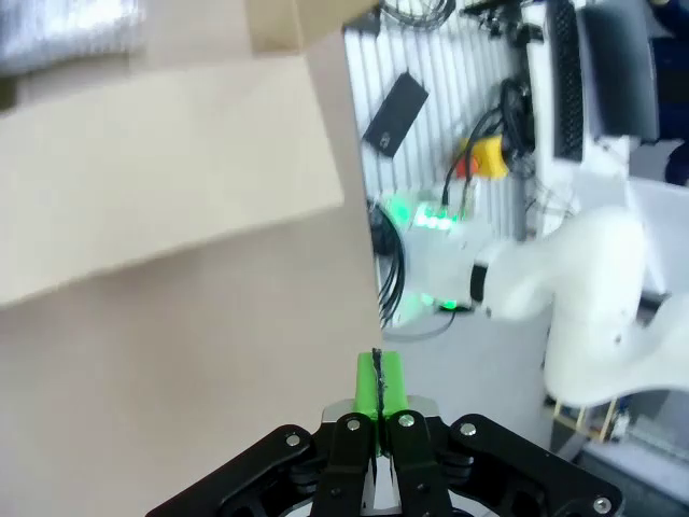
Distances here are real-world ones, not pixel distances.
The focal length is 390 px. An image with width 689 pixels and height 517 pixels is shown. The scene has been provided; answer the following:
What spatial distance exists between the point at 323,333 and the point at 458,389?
181.8 centimetres

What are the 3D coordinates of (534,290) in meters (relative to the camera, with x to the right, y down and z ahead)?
(0.242, 0.036, 0.450)

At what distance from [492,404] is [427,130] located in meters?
2.17

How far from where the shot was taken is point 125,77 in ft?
0.95

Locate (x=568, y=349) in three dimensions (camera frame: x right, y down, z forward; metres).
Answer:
(0.270, 0.104, 0.402)

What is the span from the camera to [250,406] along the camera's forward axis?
42.9cm

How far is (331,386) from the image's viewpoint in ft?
1.58

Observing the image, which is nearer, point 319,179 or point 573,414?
point 319,179

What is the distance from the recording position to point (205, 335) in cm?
38.5

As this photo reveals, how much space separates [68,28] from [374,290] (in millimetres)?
449

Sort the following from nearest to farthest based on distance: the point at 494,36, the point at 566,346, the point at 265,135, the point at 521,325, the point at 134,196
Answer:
the point at 134,196 → the point at 265,135 → the point at 566,346 → the point at 494,36 → the point at 521,325

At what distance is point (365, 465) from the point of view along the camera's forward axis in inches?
3.40

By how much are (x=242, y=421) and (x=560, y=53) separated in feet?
3.09

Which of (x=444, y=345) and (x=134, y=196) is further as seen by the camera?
(x=444, y=345)

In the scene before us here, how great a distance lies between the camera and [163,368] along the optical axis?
0.37 m

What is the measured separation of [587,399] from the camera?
1.311ft

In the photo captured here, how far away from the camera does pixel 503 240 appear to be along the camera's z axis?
0.52m

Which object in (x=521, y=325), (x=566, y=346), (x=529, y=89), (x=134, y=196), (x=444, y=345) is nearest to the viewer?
(x=134, y=196)

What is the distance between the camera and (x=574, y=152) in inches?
30.83

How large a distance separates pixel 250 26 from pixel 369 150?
1.018 ft

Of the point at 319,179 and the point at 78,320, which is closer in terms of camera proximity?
the point at 319,179

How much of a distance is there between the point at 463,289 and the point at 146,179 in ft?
1.48

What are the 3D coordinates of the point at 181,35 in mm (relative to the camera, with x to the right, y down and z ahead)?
(-152, -214, 304)
